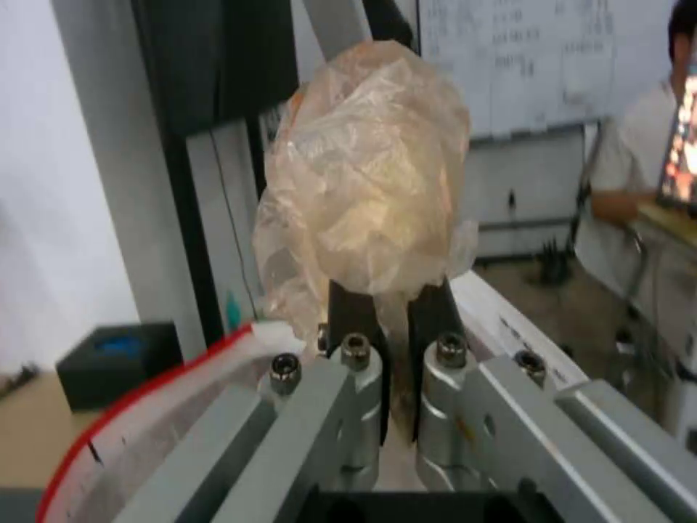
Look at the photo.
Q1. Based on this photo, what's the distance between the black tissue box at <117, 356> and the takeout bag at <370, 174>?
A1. roughly 0.84 m

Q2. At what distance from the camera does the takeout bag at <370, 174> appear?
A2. roughly 0.11 m

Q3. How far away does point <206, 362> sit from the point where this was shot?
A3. roughly 0.34 m

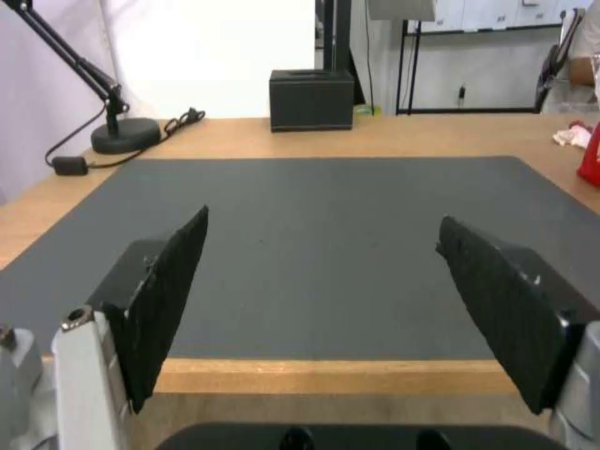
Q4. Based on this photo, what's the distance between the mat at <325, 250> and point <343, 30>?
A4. roughly 0.69 m

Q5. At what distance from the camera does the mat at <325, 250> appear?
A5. roughly 0.40 m

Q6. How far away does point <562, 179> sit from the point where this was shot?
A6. roughly 0.55 m

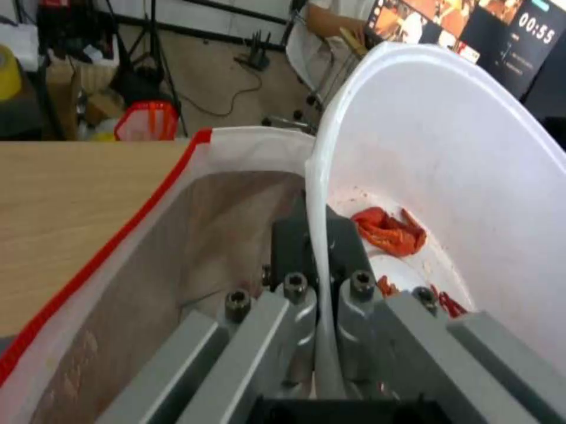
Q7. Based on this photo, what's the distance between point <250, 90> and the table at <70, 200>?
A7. roughly 2.21 m

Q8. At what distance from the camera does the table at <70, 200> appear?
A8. roughly 0.44 m

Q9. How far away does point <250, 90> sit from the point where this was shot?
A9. roughly 2.51 m

